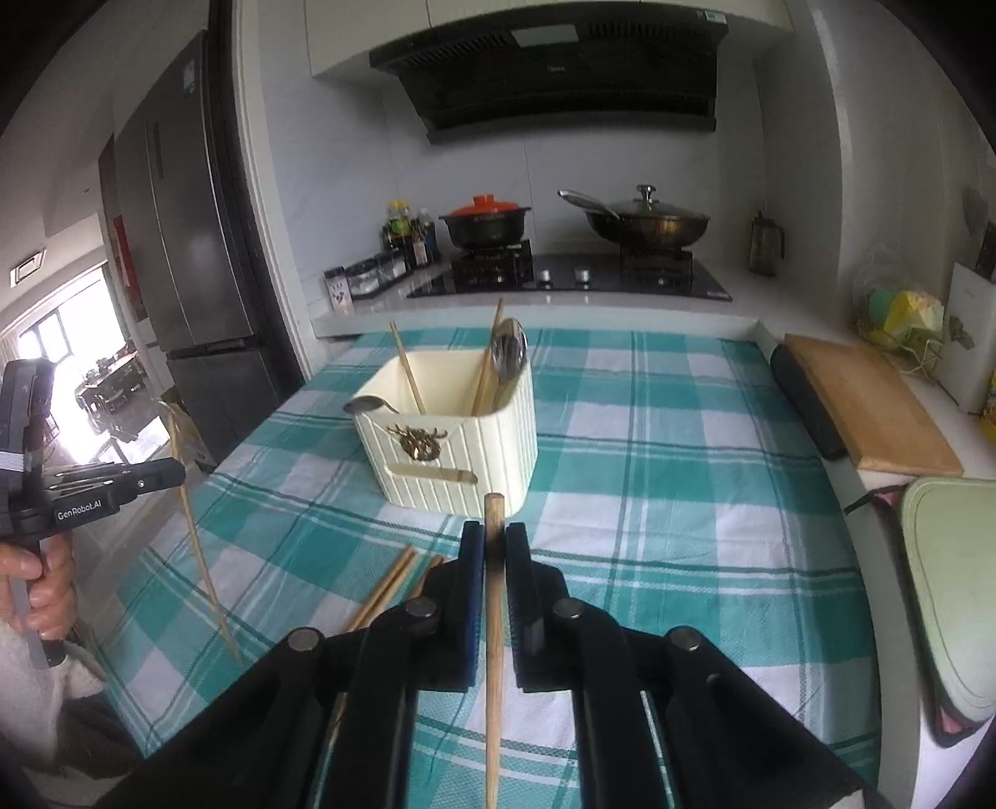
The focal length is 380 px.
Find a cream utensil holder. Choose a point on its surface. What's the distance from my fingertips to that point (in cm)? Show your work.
Where the fingertips would meet: pixel (494, 536), depth ≈ 12.9 cm
Cream utensil holder: pixel (444, 459), depth ≈ 34.2 cm
Ahead = object depth - fingertip depth = 34.2 - 12.9 = 21.3 cm
Right of the fingertips ≈ -4.4 cm
Down from the fingertips ≈ -1.0 cm
Total distance = √(ahead² + right² + down²) = √(21.3² + (-4.4)² + (-1.0)²) = 21.8 cm
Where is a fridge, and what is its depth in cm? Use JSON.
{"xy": [192, 237], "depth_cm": 77.6}
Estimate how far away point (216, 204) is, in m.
0.685
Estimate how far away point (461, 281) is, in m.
0.945
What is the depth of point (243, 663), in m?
0.255
